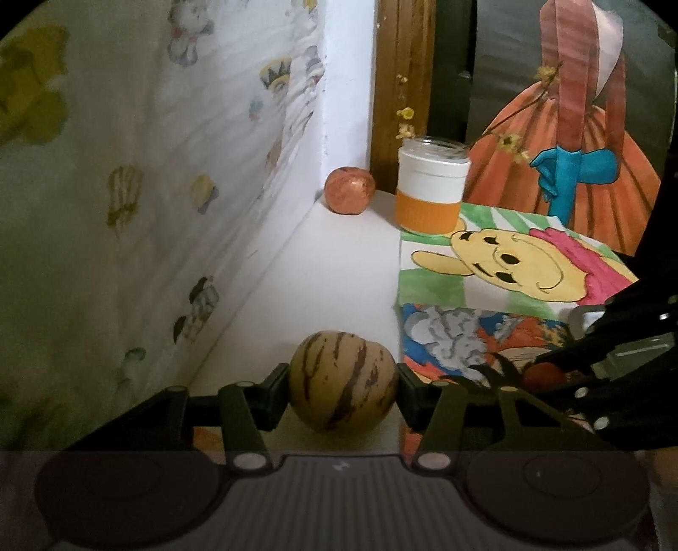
Real size question: the tan striped melon or the red apple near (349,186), which is bigger?
The red apple
So to get the tan striped melon to the red apple, are we moving it closer to the camera or farther from the camera?
Farther
Image-space vertical direction needed to move the red apple onto the tan striped melon: up or down?
Down
